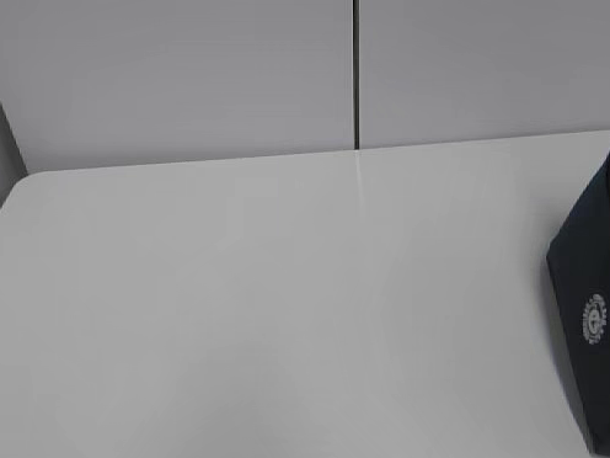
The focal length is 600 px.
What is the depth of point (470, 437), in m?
0.384
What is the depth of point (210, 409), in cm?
39.8
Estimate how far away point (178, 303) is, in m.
0.459
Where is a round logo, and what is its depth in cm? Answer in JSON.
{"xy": [594, 317], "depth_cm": 38.7}
